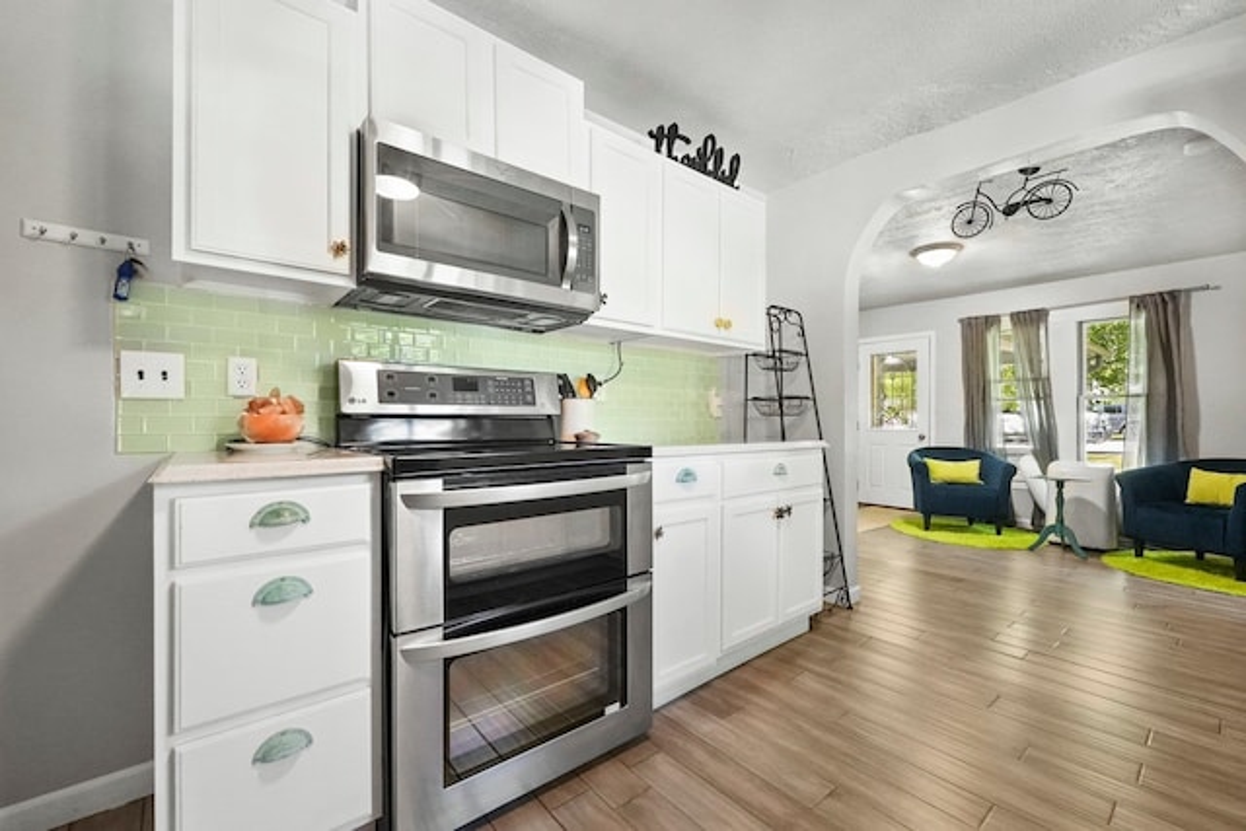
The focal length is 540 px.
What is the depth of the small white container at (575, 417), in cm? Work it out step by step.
Opposite edges: (573, 398), (573, 442)
True size ~ 17.5 cm
Size in the image = 442 - 398 = 44 px
Distance = focal length * true size / size in the image = 540 * 17.5 / 44 = 214.8 cm
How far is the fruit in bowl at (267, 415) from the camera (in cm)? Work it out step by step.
Opposite edges: (239, 415), (304, 415)
True size ~ 17.7 cm
Size in the image = 304 - 239 = 65 px
Distance = focal length * true size / size in the image = 540 * 17.7 / 65 = 147.0 cm
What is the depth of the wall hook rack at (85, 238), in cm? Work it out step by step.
Opposite edges: (20, 227), (150, 248)
True size ~ 35.3 cm
Size in the image = sqrt((150 - 20)**2 + (248 - 227)**2) = 132 px
Distance = focal length * true size / size in the image = 540 * 35.3 / 132 = 144.4 cm
